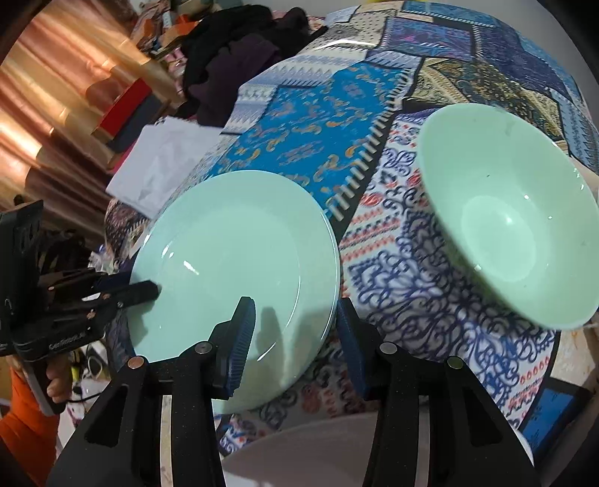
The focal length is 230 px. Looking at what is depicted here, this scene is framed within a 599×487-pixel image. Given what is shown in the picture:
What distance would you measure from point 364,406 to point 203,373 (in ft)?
0.271

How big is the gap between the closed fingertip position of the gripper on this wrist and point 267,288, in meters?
0.023

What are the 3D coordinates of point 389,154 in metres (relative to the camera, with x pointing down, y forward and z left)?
(-0.076, 0.165, -0.078)

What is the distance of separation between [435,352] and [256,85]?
474mm

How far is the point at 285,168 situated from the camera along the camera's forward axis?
194 mm

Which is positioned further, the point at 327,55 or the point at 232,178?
the point at 327,55

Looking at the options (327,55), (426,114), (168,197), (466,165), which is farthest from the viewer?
(168,197)

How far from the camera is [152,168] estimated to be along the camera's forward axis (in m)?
0.517

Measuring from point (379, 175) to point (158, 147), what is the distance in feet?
1.997

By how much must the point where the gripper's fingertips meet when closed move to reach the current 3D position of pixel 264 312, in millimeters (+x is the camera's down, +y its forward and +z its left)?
(1, 4, 18)

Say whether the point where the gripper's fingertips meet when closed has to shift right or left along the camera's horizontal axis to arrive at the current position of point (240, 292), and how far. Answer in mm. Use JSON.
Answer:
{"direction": "left", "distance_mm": 36}

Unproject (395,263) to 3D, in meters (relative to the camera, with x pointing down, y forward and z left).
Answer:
(0.009, 0.128, -0.060)

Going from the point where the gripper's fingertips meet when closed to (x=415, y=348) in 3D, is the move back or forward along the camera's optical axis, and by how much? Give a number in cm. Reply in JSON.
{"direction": "back", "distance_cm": 3.5}

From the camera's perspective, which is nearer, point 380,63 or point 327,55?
point 380,63

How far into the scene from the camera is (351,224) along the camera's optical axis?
0.503 feet

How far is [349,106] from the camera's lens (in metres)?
0.215

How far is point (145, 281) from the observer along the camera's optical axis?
0.549ft

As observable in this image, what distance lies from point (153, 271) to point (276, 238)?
121 mm

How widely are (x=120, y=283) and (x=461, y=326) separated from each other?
259 millimetres

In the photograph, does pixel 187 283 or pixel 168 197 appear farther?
pixel 168 197

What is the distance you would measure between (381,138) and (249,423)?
0.782 feet

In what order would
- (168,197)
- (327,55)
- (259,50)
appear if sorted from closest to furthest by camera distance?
(327,55) → (259,50) → (168,197)

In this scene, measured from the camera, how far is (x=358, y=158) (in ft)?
0.576

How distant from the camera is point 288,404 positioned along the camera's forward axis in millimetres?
113

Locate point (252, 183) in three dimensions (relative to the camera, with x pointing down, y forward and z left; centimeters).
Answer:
(-5.0, 16.9, 3.1)

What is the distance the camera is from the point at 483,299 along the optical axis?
88 mm

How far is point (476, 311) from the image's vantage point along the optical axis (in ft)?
0.286
